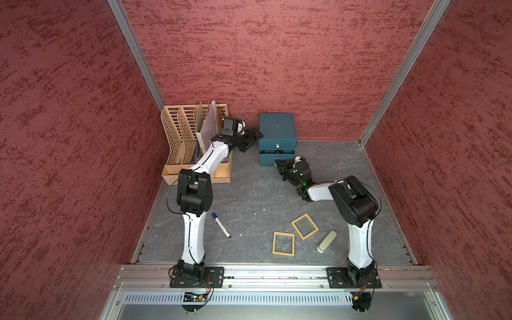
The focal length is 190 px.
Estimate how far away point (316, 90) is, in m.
1.00
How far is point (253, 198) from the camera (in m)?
0.98
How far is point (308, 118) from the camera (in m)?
1.14
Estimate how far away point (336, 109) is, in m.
1.09
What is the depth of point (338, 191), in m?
0.57
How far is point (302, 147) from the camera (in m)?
1.21
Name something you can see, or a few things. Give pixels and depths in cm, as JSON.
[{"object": "brown printed cardboard sheet", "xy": [201, 113], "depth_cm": 98.6}]
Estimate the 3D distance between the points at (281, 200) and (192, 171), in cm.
52.8
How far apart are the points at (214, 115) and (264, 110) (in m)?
0.30
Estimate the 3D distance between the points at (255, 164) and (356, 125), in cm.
66.9
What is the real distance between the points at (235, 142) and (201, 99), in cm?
41.8
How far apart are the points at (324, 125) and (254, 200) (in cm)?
62.7
